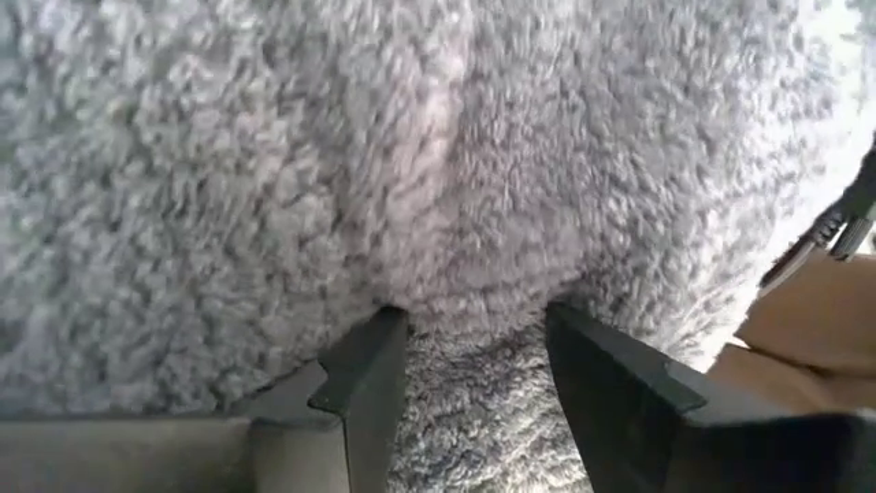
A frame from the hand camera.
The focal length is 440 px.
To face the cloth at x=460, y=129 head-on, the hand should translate 0.6 cm left and 4.7 cm up.
